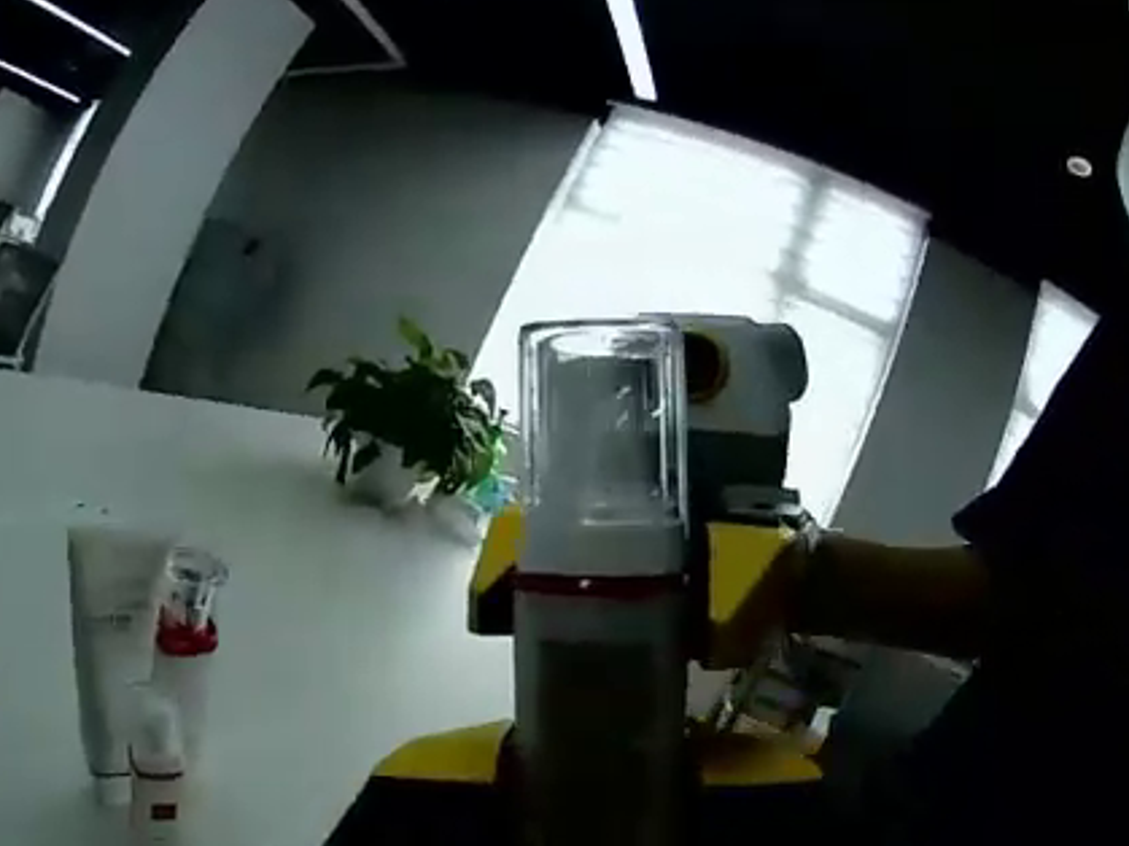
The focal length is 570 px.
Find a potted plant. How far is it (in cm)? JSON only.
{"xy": [405, 421], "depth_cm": 102.5}
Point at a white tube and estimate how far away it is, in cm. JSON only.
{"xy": [117, 561], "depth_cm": 20.0}
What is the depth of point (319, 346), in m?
2.826
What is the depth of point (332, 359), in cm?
280.5
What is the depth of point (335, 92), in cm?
291.1
